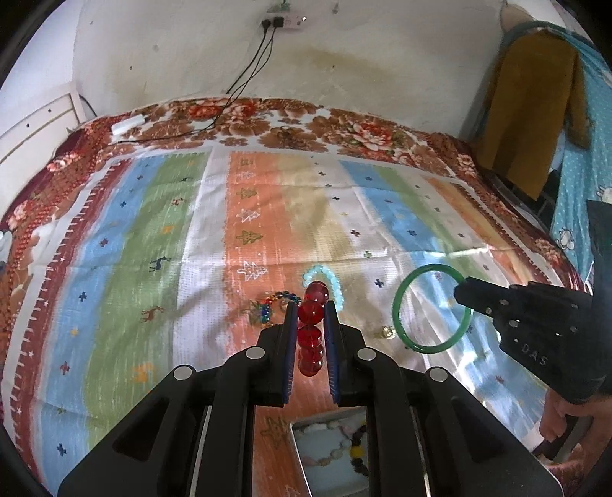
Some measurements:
How far is the spot at (484, 338) from where the picture was taken?
a) 6.9 centimetres
b) 14.5 centimetres
c) 30.6 centimetres
c) 30.6 centimetres
What's the distance to the striped bedspread at (161, 245) from the camera position?
a) 32.1 centimetres
b) 54.6 centimetres
a) 32.1 centimetres
Estimate, in the real 3D scene, the distance from the spot at (484, 338) to the striped bedspread at (161, 245).
a) 56.6 centimetres
b) 105.8 centimetres
a) 56.6 centimetres
I'm wondering how far the spot at (301, 168) is from the spot at (480, 151).
a) 173.8 centimetres
b) 98.1 centimetres
b) 98.1 centimetres
Need the closer of the spot at (301, 168) and the spot at (480, 151) to the camera.
a) the spot at (301, 168)
b) the spot at (480, 151)
a) the spot at (301, 168)
Depth of the spot at (177, 261) from the viewer?
a) 15.9 centimetres
b) 116.1 centimetres
c) 59.8 centimetres
d) 30.8 centimetres
d) 30.8 centimetres
